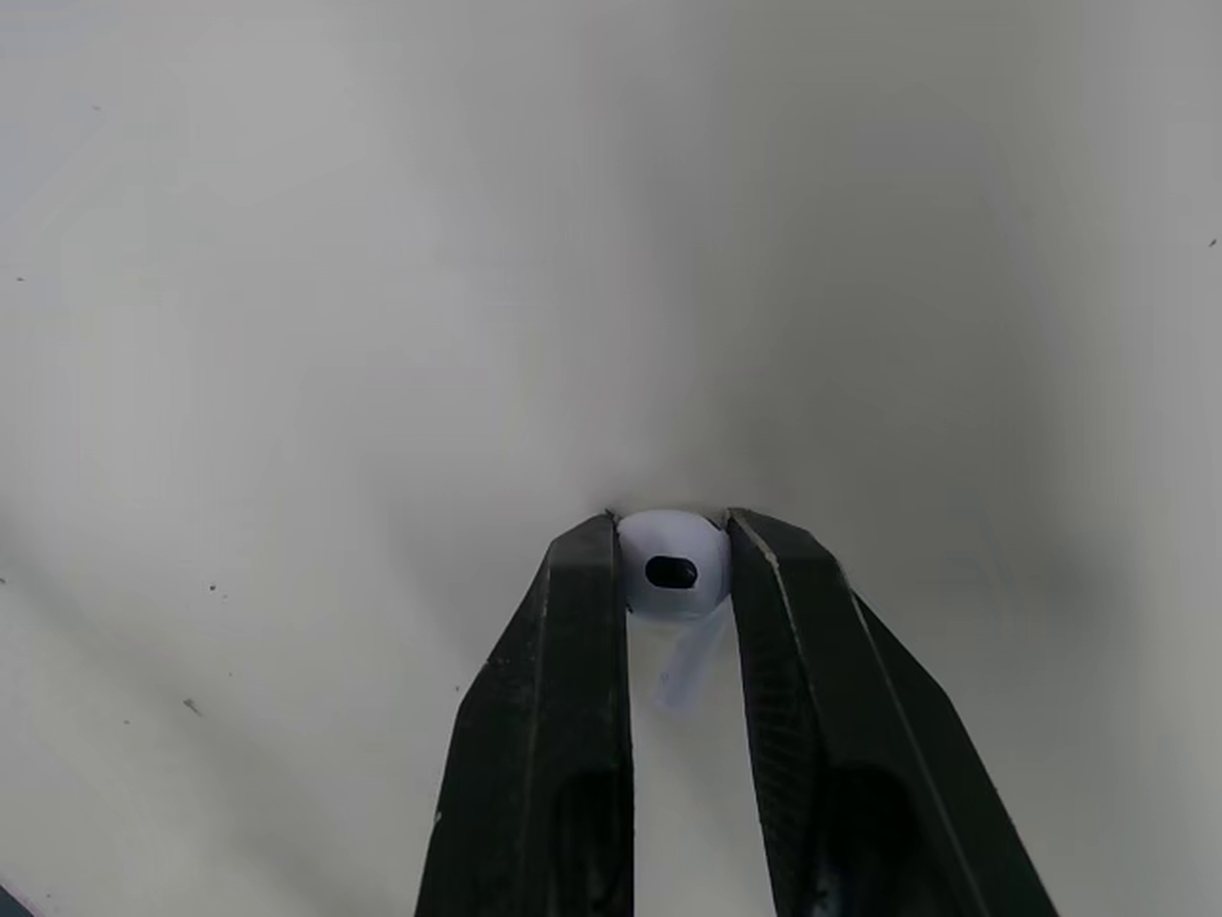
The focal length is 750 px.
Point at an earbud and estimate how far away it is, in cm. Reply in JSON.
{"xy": [676, 554], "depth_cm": 9.1}
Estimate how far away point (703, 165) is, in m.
0.083
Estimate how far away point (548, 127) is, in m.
0.082
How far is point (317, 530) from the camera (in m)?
0.109
